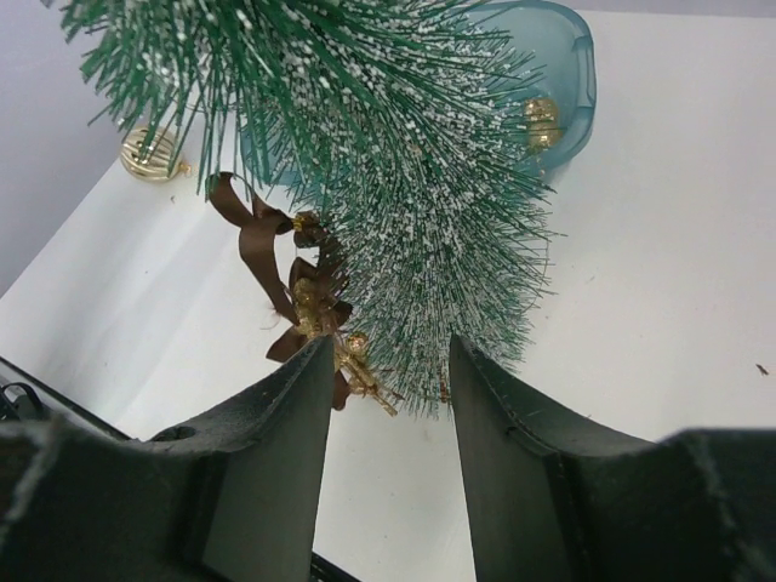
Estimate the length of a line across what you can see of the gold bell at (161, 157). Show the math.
Real span ≈ 9.0 cm
Edge pixels: (121, 148), (188, 163)
Apparent span = √((188 − 121)² + (163 − 148)²) = 69 px
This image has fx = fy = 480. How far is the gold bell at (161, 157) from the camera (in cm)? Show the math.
Distance from the camera = focal length × real span ÷ apparent span = 480 × 9.0 ÷ 69 = 62.6 cm
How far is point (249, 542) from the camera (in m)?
0.07
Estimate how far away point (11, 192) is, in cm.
64.1
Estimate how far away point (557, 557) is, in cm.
6.0
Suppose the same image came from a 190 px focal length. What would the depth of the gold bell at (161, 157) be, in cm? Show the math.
Distance from the camera = focal length × real span ÷ apparent span = 190 × 9.0 ÷ 69 = 24.8 cm
